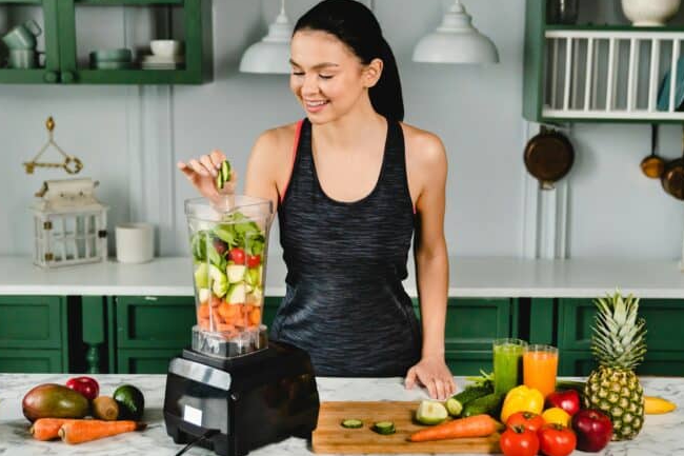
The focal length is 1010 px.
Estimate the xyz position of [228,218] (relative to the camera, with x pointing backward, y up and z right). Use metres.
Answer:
(-1.88, 0.02, -0.21)

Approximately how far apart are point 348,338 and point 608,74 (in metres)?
1.83

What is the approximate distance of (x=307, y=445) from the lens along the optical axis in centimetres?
196

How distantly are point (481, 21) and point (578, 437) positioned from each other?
7.84 ft

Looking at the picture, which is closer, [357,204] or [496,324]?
[357,204]

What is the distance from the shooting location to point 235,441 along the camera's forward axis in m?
1.85

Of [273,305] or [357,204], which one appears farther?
[273,305]

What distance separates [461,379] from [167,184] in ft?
6.61

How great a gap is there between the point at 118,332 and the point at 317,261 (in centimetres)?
137

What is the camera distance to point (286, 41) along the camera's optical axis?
3.57 meters

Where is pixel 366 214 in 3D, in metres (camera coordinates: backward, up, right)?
(-2.46, 0.03, 0.06)

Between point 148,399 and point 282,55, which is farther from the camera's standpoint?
point 282,55

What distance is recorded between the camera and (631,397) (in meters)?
1.97

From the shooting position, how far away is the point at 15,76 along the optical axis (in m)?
3.69

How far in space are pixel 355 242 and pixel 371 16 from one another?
54cm

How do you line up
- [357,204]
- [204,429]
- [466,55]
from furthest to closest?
[466,55], [357,204], [204,429]

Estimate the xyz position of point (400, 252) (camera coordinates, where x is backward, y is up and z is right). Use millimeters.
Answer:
(-2507, -60, 144)

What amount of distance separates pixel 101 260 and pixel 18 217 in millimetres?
438

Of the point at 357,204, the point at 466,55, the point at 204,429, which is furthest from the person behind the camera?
the point at 466,55

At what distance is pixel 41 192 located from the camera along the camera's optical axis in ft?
12.5

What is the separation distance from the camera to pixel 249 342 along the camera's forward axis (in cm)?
195

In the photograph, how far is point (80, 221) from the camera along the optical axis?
3941mm

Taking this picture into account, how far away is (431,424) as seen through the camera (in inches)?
79.2
